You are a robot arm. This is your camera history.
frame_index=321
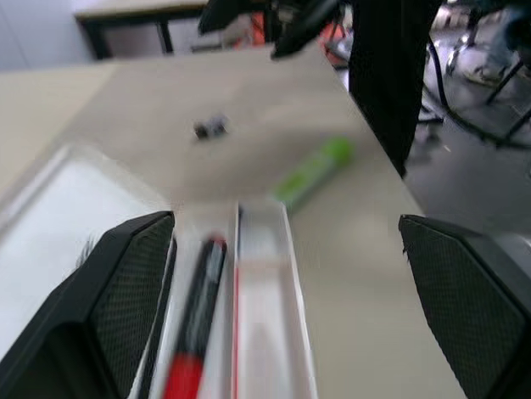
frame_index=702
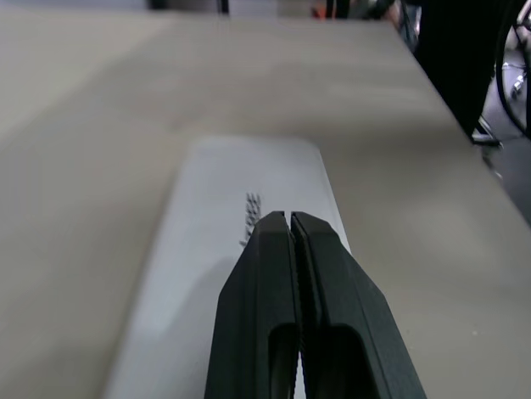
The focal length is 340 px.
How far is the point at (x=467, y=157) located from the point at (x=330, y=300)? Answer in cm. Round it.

Roughly 26 cm in a straight line.

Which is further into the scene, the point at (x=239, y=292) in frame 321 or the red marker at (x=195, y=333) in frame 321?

The point at (x=239, y=292) in frame 321, it's more distant.

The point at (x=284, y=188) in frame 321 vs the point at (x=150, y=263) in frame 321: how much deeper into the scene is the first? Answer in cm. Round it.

19 cm.

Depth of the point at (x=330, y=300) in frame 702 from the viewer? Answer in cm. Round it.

Approximately 6 cm.

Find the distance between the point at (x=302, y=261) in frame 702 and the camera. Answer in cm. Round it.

Somewhere near 7 cm.

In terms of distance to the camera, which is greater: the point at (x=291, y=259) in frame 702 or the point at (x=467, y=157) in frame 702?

The more distant is the point at (x=467, y=157) in frame 702.

